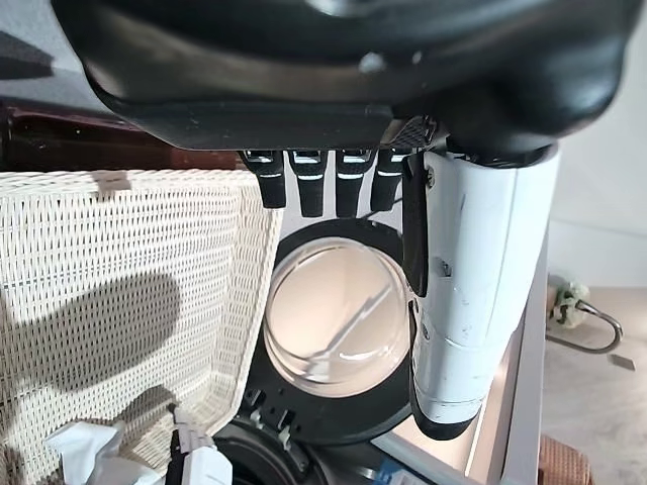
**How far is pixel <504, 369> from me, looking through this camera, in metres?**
0.508 metres

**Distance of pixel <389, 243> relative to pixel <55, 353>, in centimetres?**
42.0 centimetres

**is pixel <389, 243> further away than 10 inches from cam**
Yes

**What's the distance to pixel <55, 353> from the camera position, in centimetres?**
27.1 centimetres

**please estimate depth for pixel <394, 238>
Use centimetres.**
52.9 centimetres

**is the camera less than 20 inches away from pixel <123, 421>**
Yes

